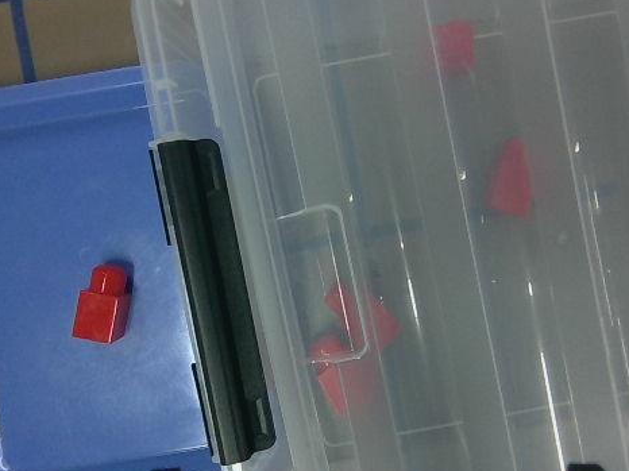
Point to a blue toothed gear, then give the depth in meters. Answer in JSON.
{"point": null, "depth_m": null}

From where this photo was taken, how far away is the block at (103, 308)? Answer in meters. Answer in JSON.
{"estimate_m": 0.483}

